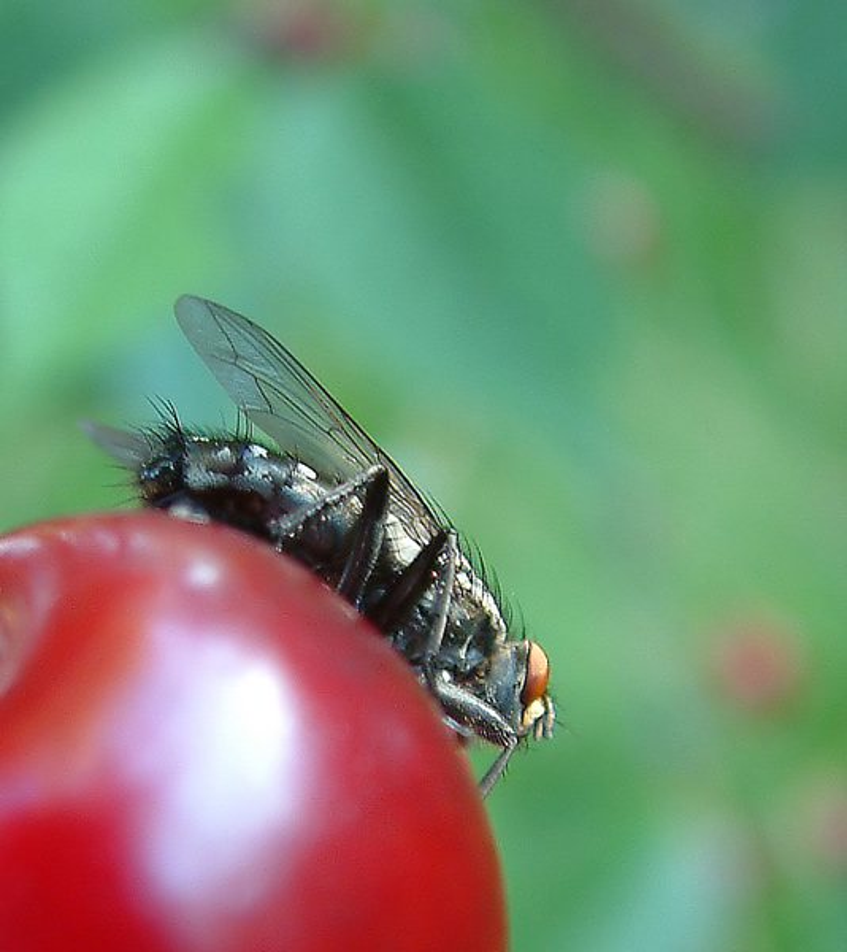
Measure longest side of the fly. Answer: 1.4 centimetres.
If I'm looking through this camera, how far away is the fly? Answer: 5.4 centimetres.
